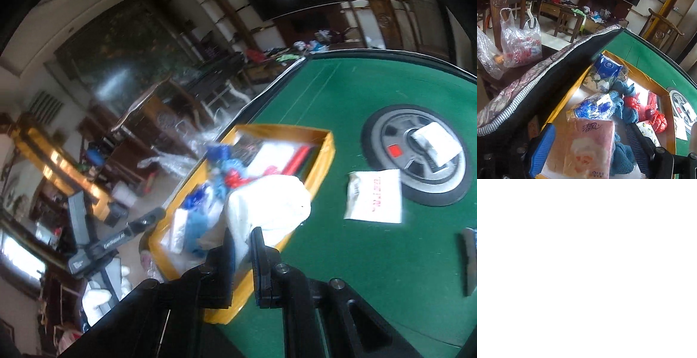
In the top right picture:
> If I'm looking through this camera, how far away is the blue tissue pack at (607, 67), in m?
0.239
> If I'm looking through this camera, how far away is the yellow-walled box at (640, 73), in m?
0.318
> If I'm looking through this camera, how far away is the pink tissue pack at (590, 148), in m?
0.131
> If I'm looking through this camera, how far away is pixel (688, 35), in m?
1.564
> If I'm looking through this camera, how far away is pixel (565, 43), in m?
1.786
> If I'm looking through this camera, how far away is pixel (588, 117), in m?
0.176
